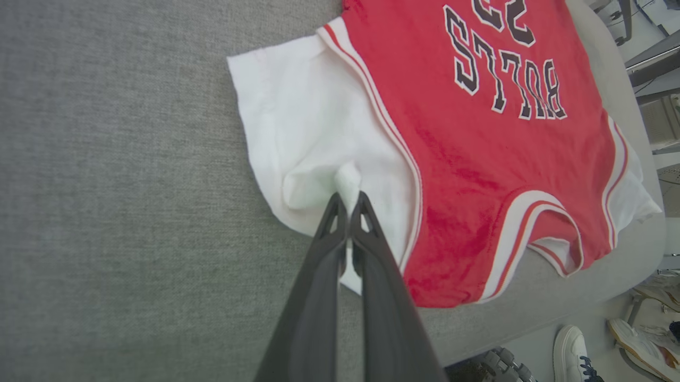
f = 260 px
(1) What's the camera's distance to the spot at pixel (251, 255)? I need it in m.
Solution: 0.12
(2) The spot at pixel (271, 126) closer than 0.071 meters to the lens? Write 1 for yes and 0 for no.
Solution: 0
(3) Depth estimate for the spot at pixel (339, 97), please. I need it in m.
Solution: 0.14
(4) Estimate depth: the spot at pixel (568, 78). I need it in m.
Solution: 0.27
